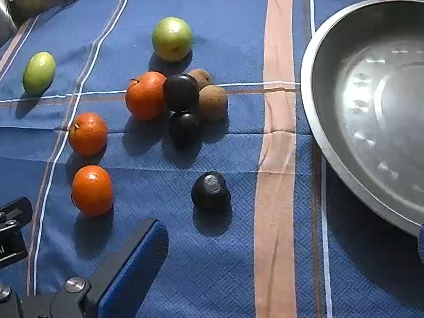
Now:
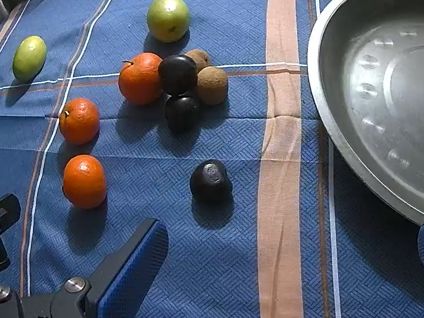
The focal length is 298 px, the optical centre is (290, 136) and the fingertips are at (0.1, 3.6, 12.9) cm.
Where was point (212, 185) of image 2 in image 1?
[211, 195]
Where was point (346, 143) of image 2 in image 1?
[335, 156]
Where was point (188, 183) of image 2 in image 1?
[190, 193]
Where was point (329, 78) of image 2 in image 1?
[321, 96]
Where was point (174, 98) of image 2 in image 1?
[177, 114]
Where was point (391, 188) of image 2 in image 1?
[380, 198]
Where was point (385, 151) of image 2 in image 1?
[375, 164]
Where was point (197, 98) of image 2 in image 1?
[199, 115]
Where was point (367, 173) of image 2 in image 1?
[357, 184]
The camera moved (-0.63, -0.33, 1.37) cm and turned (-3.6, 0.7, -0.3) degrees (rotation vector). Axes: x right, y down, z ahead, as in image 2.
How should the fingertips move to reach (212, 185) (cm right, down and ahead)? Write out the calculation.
In image 1: (211, 195)
Lens distortion: too large to triangulate
Estimated depth ~ 17.1 cm
Right of the camera ~ -4.7 cm
Down from the camera ~ 2.9 cm
From the fingertips = (right, down, depth) - fingertips = (-4.7, 2.9, 17.1) - (0.1, 3.6, 12.9) = (-4.8, -0.7, 4.2) cm
Between the fingers? no
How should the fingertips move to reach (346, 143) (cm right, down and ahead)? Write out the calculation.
In image 1: (335, 156)
Lens distortion: small
Corrected for the turn = (335, 156) rotated by (3.6, -0.7, 0.3) degrees = (331, 137)
Parallax in x = 331 - 346 = -15 px
Pixels from centre = 331 - 290 = 41 px
Depth = (focal length * move right - pixels from centre * move ahead) / parallax = (298 * (-0.63) - 41 * 1.37) / (-15) = (-187.74 - 56.17) / (-15) = -243.91 / (-15) = 16.3 cm
Right of the camera = (x - centre x) * depth / focal length = (346 - 290) * 16.3 / 298 = 3.1 cm
Down from the camera = (y - centre y) * depth / focal length = (143 - 136) * 16.3 / 298 = 0.4 cm
From the fingertips = (right, down, depth) - fingertips = (3.1, 0.4, 16.3) - (0.1, 3.6, 12.9) = (3.0, -3.2, 3.4) cm
Between the fingers? no
